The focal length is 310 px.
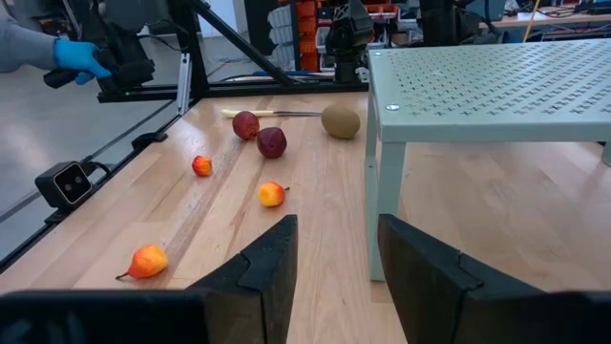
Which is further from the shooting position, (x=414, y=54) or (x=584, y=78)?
(x=414, y=54)

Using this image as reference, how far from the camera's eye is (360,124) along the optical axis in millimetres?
520

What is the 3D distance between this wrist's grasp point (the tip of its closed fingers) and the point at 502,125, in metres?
0.14

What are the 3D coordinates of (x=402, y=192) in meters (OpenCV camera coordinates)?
(0.118, 0.022, 0.386)

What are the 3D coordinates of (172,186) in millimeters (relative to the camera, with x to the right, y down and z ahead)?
(-188, 17, 433)

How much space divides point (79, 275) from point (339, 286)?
0.26 metres

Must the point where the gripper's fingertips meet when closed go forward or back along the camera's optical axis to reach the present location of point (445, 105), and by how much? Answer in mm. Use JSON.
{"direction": "forward", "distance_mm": 102}

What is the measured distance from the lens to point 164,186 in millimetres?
434

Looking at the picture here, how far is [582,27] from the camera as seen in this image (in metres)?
1.96

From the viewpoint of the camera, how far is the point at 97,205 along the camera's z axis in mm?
405

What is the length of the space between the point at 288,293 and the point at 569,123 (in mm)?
191

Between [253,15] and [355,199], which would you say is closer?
[355,199]

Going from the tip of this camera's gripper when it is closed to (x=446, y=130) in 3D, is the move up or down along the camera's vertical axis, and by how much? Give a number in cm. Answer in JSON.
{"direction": "up", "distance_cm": 4.5}

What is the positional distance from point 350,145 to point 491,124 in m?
0.32

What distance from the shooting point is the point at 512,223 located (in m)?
0.33

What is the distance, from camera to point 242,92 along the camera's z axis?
0.75 meters

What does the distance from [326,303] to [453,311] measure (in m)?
0.22

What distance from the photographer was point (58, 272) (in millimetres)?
310

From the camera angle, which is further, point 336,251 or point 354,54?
point 354,54

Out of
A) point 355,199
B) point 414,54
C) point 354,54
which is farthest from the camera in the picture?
point 354,54

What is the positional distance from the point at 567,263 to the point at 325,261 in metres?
0.22

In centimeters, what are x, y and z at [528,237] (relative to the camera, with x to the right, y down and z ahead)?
(22.2, 6.3, 30.9)

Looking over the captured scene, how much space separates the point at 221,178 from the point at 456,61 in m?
0.32

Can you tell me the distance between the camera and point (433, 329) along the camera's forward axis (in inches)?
2.73

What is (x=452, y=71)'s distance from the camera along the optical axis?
277mm

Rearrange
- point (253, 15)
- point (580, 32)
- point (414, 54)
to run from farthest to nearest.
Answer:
point (253, 15), point (580, 32), point (414, 54)

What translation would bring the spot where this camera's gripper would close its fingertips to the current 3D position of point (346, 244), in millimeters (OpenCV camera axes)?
(29, 52, 209)
